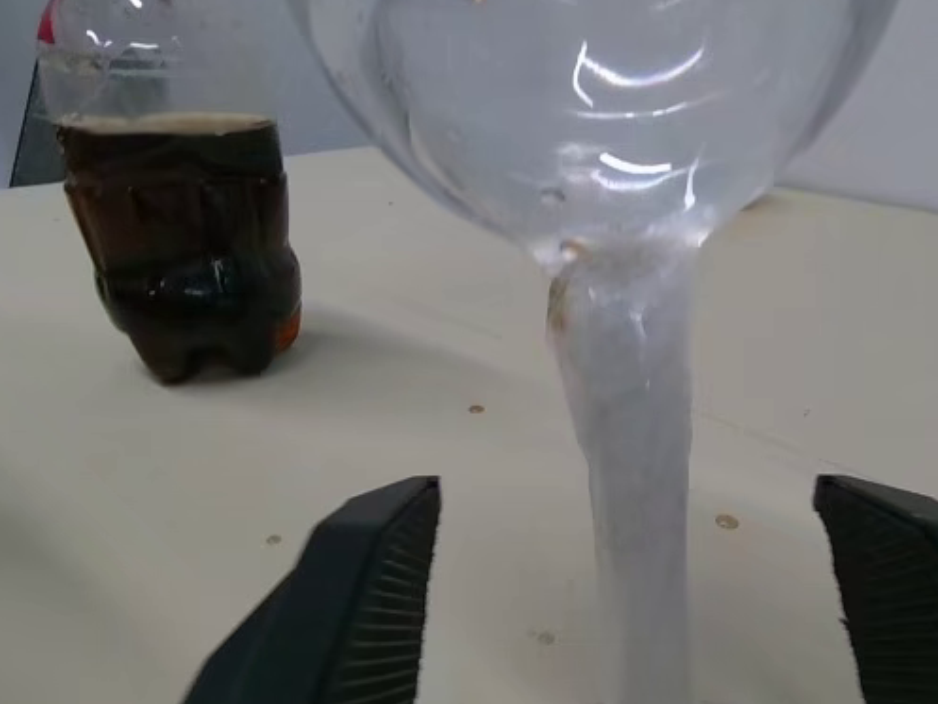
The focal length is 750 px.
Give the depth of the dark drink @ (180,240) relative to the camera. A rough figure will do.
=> 233 millimeters
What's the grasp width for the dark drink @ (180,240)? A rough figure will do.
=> 63 millimeters
